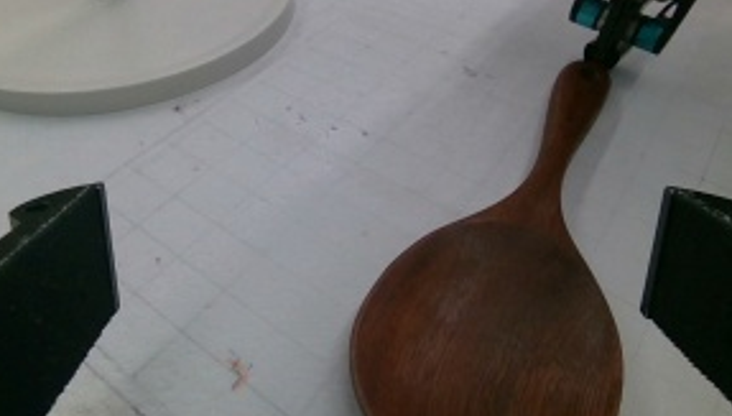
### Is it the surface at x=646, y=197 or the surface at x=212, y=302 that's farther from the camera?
the surface at x=646, y=197

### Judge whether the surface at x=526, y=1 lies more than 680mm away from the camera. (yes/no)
no

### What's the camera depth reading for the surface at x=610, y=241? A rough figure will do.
212mm

